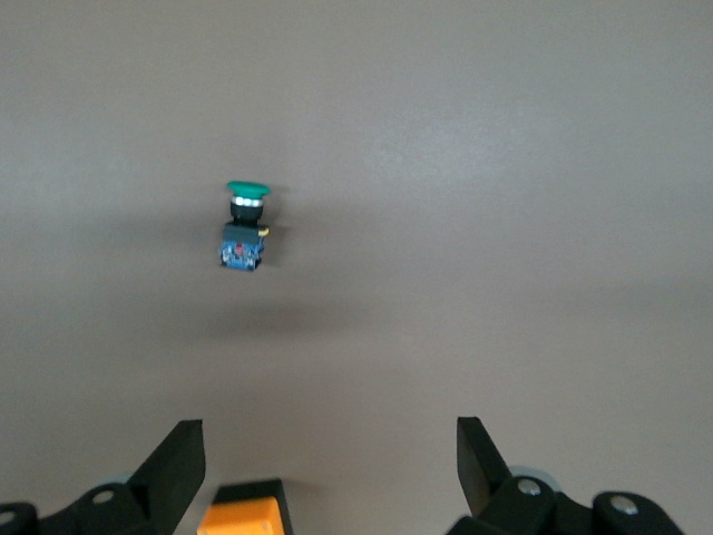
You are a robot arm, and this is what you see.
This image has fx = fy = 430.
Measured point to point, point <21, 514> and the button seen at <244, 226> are 30.8 cm apart.
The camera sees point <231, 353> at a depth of 43.9 cm.
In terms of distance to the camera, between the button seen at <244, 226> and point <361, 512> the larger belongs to point <361, 512>.
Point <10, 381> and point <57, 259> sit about 14.6 cm from each other.
